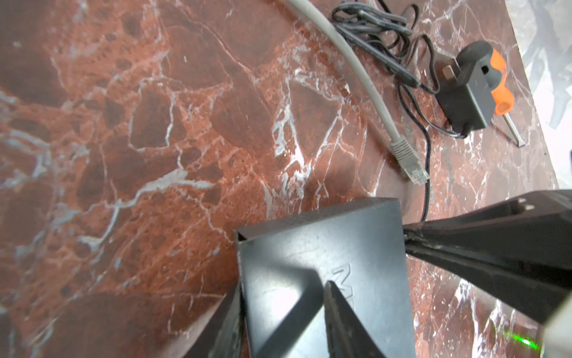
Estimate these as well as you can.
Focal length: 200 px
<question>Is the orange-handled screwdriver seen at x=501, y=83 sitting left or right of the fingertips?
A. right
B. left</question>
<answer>A</answer>
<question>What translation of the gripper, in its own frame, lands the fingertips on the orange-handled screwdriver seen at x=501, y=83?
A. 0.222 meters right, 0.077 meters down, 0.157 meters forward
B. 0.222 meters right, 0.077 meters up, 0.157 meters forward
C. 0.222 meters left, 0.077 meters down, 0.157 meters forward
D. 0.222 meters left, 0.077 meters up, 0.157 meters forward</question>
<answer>B</answer>
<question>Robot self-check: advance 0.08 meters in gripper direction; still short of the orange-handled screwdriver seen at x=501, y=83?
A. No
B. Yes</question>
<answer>B</answer>
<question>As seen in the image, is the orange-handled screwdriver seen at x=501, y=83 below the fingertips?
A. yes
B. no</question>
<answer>B</answer>
